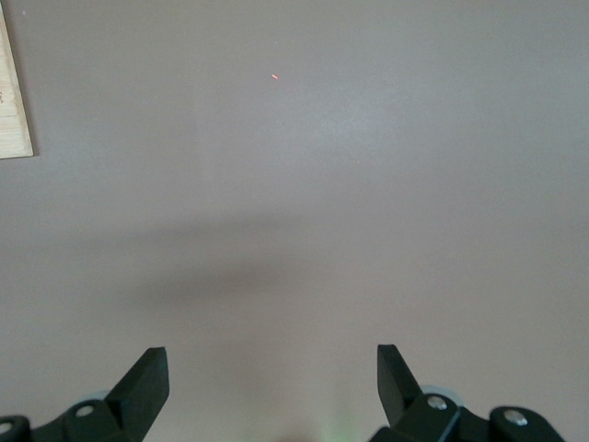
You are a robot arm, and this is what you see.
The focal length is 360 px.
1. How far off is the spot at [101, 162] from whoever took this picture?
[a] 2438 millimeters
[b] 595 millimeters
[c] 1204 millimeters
b
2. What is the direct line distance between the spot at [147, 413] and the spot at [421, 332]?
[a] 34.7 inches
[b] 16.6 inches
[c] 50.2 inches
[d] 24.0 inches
d
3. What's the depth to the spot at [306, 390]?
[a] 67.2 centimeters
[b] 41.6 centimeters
a
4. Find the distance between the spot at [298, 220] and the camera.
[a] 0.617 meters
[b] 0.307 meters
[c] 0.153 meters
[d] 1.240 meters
a
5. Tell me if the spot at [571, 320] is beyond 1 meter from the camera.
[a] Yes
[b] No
b
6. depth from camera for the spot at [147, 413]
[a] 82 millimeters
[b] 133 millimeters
b
